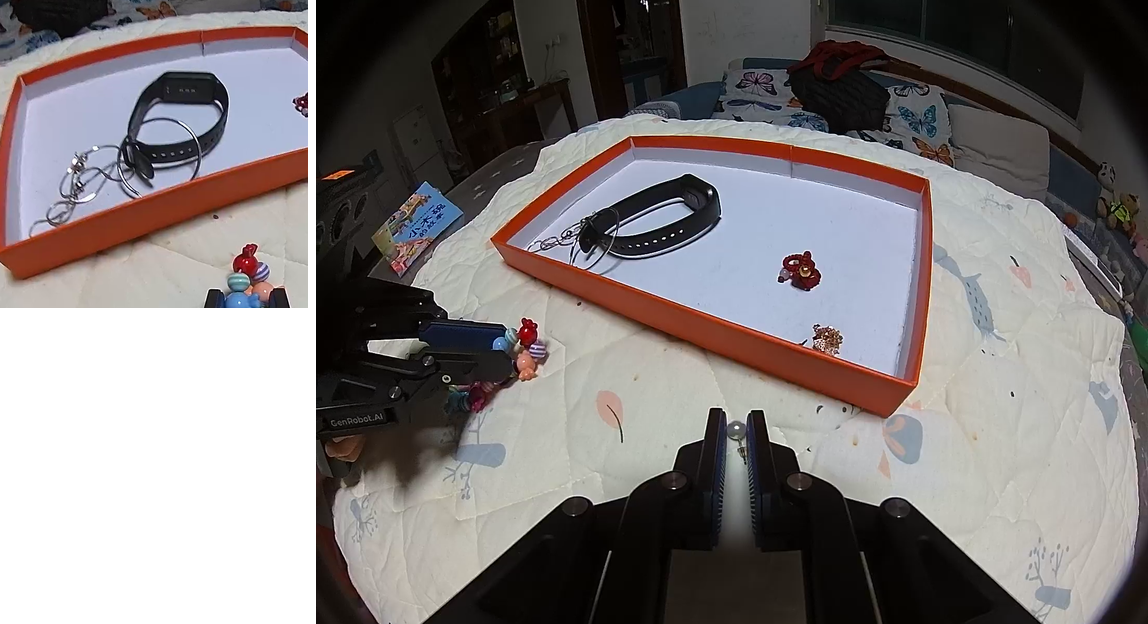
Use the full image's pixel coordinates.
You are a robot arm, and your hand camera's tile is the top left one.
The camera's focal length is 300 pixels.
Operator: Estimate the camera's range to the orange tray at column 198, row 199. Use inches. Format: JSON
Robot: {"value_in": 5.6}
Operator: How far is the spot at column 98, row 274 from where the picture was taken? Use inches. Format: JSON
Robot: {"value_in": 5.5}
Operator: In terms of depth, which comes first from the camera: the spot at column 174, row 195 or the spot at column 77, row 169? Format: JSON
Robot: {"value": "spot at column 174, row 195"}
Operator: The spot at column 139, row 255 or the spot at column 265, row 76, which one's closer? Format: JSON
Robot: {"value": "spot at column 139, row 255"}
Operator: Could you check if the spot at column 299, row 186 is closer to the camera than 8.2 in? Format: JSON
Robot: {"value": true}
